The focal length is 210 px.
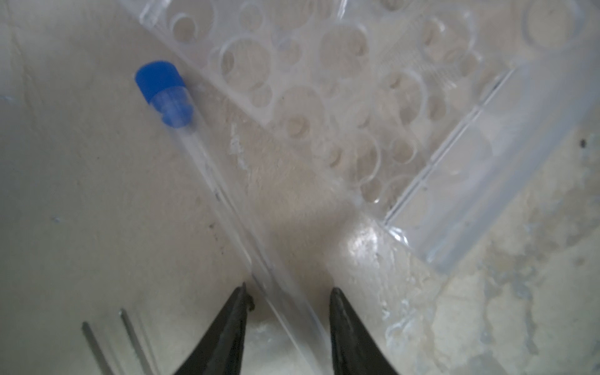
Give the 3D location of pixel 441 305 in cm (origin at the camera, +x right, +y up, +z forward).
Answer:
(7.0, -5.3, 9.6)

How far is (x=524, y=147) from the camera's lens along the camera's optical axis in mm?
88

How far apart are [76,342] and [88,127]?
99 millimetres

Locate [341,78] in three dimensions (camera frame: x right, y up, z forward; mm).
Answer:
(22, 40, 87)

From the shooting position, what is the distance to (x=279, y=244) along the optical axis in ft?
0.314

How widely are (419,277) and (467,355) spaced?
0.043 m

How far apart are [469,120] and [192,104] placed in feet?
0.381

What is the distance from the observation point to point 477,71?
0.280 ft

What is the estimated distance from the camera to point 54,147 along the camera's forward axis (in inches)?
3.71

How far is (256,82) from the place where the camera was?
89mm

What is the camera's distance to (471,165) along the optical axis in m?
0.089

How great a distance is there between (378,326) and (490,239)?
0.202ft

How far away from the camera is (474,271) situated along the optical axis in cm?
9.4

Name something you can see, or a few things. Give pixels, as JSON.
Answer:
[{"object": "transparent tube rack", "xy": [324, 97]}]

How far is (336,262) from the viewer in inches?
3.76
